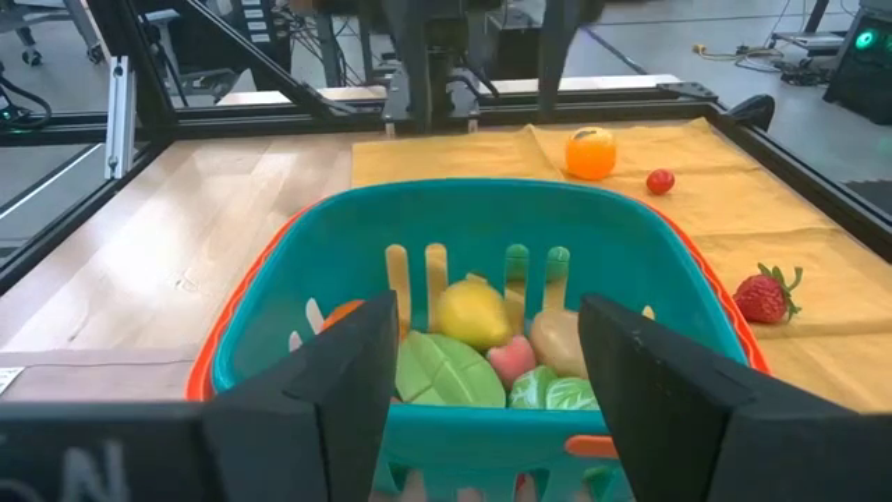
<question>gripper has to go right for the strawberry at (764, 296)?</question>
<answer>Yes.</answer>
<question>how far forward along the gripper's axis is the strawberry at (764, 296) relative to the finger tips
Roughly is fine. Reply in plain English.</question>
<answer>18 centimeters along the approach axis.</answer>
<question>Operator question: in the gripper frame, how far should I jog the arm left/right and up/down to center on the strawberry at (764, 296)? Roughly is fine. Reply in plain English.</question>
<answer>Move the gripper 21 centimeters to the right and 8 centimeters down.</answer>
